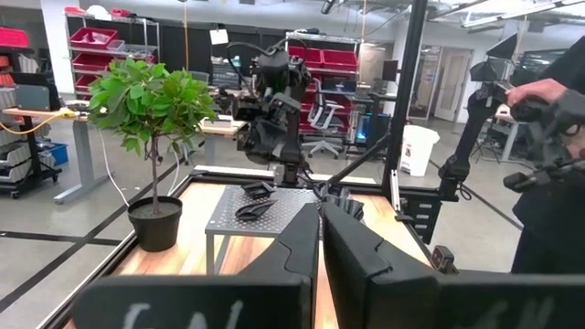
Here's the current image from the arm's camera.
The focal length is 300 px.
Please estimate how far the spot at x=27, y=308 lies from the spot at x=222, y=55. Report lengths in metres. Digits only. 4.02
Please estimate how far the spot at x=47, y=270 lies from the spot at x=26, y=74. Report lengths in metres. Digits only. 1.48
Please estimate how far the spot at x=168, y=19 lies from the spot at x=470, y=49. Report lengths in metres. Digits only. 4.90
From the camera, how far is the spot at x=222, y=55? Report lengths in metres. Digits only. 4.66
